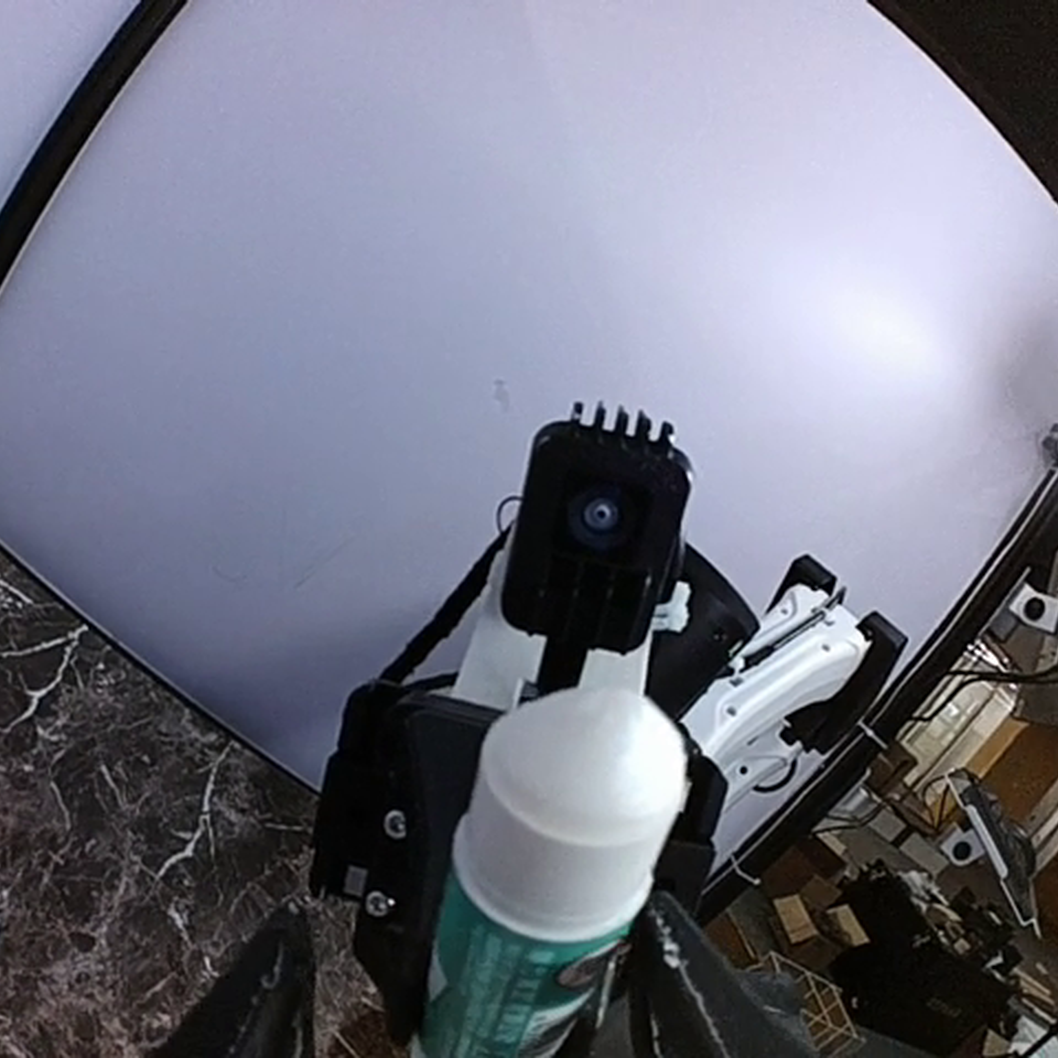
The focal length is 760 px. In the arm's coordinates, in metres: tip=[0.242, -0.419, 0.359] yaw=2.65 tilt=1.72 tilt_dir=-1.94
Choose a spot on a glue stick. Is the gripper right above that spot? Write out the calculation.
Glue stick: pixel (580, 776)
Where the gripper would land: (418, 985)
Gap right in the picture ≈ -0.012 m (measured in the arm's xy plane; from this camera angle, the point appears right of the landing spot)
Gap up in the picture ≈ -0.016 m (measured in the arm's xy plane; from this camera angle, the point appears above the landing spot)
Picture right, in the arm's axes = (cos(yaw), sin(yaw)) = (cos(2.65), sin(2.65)) = (-0.882, 0.472)
Picture up, in the arm's axes = (-sin(yaw), cos(yaw)) = (-0.472, -0.882)
Move = gap right × picture right + gap up × picture up = -0.012 × (-0.882, 0.472) + (-0.016) × (-0.472, -0.882) = (0.018, 0.008) m
Target = tip + move = (0.242, -0.419) + (0.018, 0.008) = (0.260, -0.411) m
Length of the move = √(0.018² + 0.008²) = 0.01970 m
Lined up (within 0.02 m)? 0.01970 < 0.02, so yes
